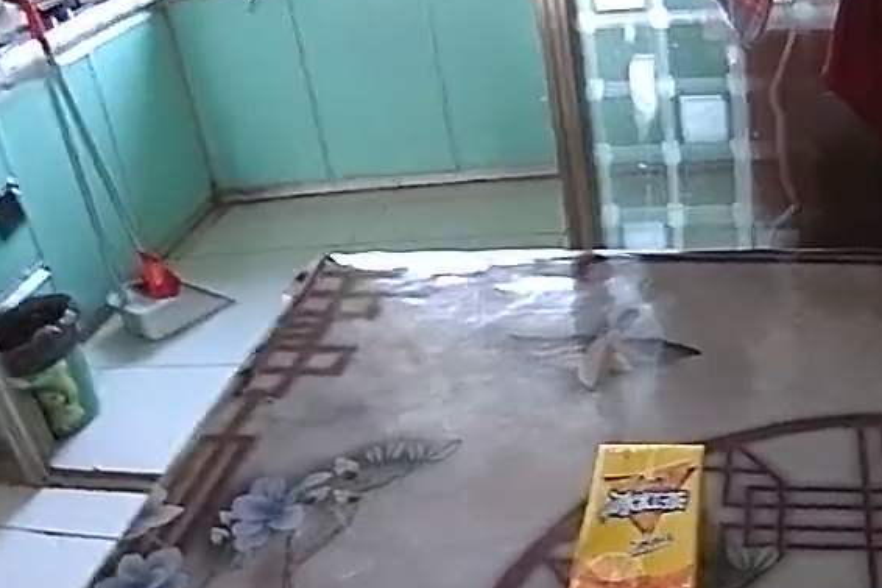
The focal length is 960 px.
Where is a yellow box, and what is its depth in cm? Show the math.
Location: (636, 557)
Edge pixels: (573, 554), (702, 565)
Size in the image = sqrt((702 - 573)**2 + (565 - 554)**2) = 129 px
Actual size ~ 6.0 cm
Depth = focal length * actual size / size in the image = 960 * 6.0 / 129 = 44.7 cm
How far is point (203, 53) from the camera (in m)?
2.745
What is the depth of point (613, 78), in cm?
119.8
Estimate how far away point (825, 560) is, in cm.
46.0
